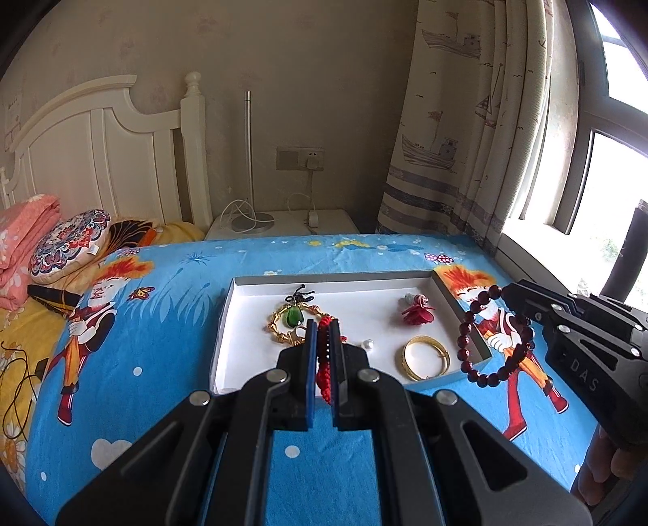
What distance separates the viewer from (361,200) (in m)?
0.980

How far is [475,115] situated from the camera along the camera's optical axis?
44.8 centimetres

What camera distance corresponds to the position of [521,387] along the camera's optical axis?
0.209 meters

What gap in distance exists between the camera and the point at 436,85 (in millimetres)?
499

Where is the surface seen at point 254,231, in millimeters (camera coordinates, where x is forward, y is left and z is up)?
(782, 220, 113)

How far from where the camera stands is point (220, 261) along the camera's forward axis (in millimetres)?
384

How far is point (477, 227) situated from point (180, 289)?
0.611 m

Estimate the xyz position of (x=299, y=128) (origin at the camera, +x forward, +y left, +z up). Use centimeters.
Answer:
(78.9, 8.5, 48.9)

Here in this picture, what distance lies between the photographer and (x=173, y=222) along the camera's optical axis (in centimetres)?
79.2

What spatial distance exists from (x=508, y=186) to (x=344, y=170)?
2.063ft

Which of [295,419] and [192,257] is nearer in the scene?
[295,419]

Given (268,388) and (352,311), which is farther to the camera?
(352,311)

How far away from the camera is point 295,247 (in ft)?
1.412

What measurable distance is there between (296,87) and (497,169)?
0.689m

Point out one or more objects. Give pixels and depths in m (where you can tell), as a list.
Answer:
- green pendant (293, 320): 0.290 m
- lamp pole (248, 162): 0.746 m
- patterned cushion (69, 243)
- shallow grey tray (227, 308): 0.274 m
- dark red bead bracelet (494, 336)
- gold bangle (426, 357)

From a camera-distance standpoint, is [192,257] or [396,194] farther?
[396,194]

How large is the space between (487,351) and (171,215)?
1029 mm

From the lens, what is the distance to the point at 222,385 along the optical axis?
20.6cm
